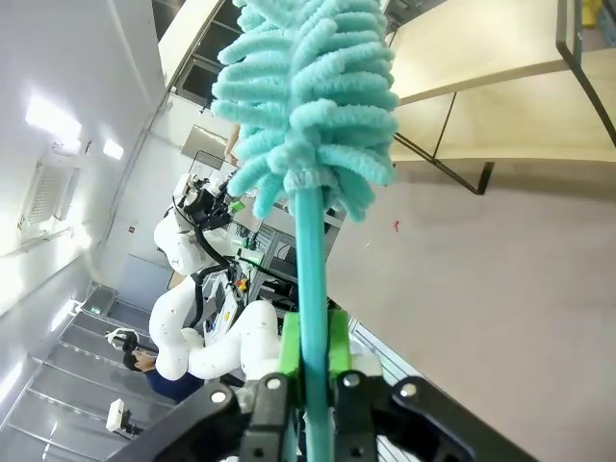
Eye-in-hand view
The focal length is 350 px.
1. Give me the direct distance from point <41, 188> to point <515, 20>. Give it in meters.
Approximately 3.590m.
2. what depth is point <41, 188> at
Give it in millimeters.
Approximately 2565mm.
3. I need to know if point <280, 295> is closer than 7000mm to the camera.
Yes.
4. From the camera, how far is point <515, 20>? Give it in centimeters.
Approximately 28.8cm.
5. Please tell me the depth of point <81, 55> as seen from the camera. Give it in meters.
Approximately 2.245m.
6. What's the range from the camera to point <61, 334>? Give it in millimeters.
Approximately 3957mm.
